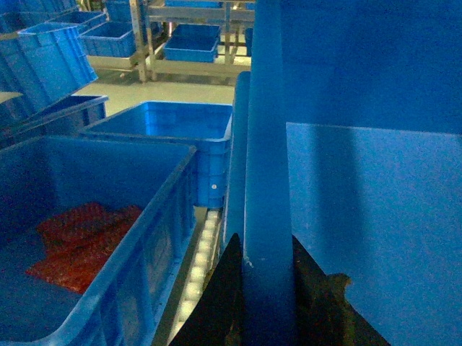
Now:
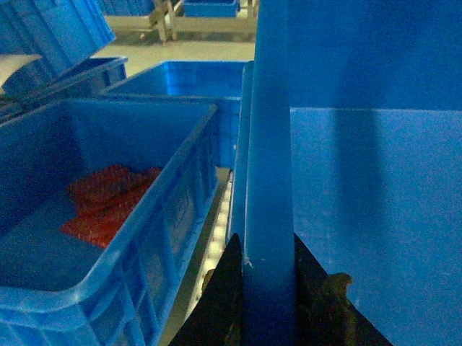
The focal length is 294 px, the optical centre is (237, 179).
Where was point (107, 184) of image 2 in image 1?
[81, 223]
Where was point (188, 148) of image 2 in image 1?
[169, 188]
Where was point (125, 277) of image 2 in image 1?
[103, 323]
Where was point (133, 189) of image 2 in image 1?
[108, 228]
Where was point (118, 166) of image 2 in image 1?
[94, 204]
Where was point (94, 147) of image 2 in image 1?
[70, 184]
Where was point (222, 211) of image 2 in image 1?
[200, 251]
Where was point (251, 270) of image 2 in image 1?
on the gripper
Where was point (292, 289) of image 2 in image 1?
on the gripper
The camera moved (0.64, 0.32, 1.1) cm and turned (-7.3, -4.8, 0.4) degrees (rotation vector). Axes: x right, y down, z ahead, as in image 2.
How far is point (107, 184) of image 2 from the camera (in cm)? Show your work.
Match in image 1: (81, 223)
Lens distortion: small
Without the rotation = (81, 223) rotated by (7.3, 4.8, -0.4) degrees = (113, 185)
Parallax in x = 113 - 107 = 6 px, too small to triangulate
Depth by eye ≈ 53.8 cm
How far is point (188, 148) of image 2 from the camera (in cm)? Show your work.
Match in image 1: (169, 188)
Lens distortion: small
Without the rotation = (169, 188) rotated by (7.3, 4.8, -0.4) degrees = (194, 151)
Parallax in x = 194 - 188 = 6 px, too small to triangulate
Depth by eye ≈ 36.3 cm
